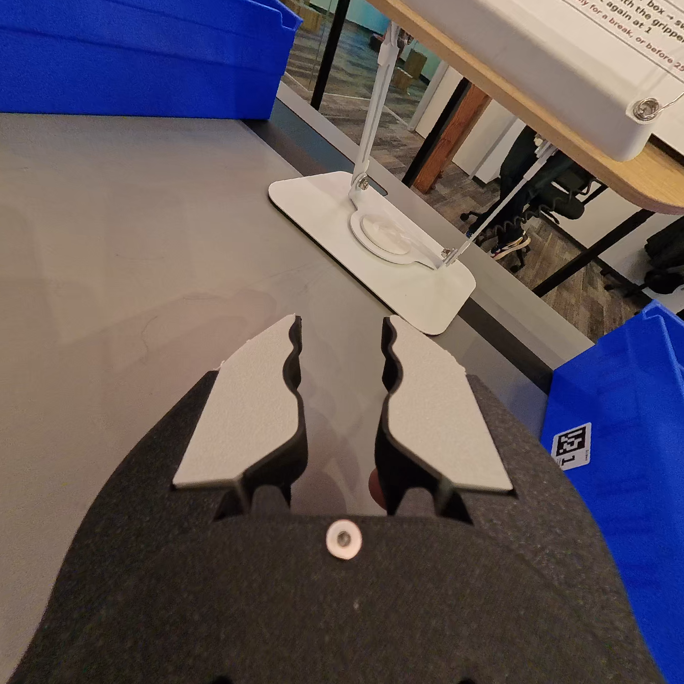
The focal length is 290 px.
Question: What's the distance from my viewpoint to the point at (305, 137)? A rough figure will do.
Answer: 40 cm

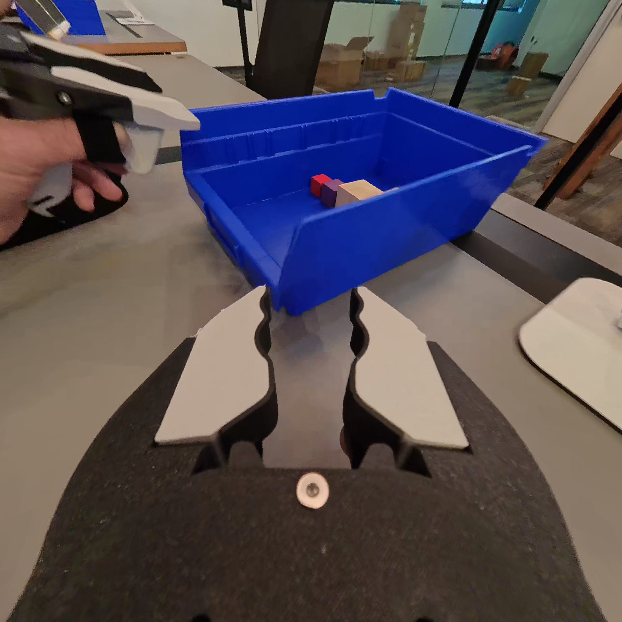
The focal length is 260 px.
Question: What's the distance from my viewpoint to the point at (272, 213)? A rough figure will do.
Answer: 32 cm

